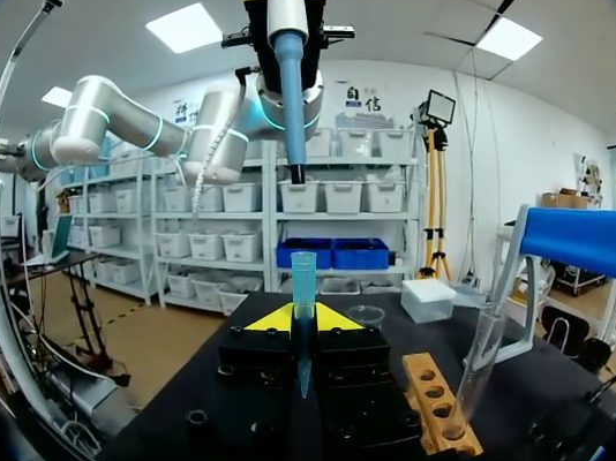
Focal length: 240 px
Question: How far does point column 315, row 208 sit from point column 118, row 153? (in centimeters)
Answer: 248.3 cm

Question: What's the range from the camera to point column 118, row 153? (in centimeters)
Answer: 216.4 cm

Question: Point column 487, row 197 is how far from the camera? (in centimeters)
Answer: 216.0 cm

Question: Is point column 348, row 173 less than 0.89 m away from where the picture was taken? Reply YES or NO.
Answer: NO

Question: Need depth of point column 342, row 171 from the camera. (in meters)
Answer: 2.147 m

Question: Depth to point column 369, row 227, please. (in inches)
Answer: 91.3 in

